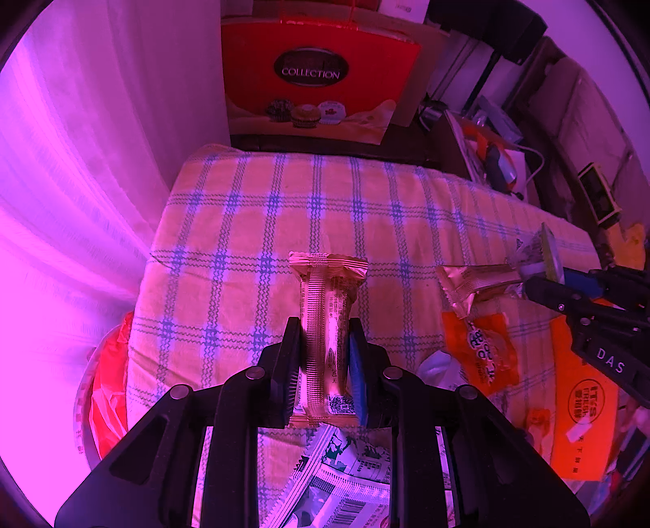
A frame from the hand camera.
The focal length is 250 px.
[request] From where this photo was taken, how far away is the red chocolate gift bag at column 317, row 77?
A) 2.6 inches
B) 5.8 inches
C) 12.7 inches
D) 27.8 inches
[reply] C
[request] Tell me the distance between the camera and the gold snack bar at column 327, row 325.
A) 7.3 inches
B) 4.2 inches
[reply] B
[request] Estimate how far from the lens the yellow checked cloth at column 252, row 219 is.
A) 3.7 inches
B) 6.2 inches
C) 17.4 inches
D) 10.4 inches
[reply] B
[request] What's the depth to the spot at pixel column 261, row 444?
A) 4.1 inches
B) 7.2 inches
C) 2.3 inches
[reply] A
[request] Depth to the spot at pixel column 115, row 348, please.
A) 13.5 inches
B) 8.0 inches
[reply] B
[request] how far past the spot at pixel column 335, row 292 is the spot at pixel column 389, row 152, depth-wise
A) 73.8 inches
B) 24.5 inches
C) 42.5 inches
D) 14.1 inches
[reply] D
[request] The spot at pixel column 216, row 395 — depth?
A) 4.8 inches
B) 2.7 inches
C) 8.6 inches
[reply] B
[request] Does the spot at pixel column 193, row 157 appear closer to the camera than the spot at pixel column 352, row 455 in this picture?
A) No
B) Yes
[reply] A
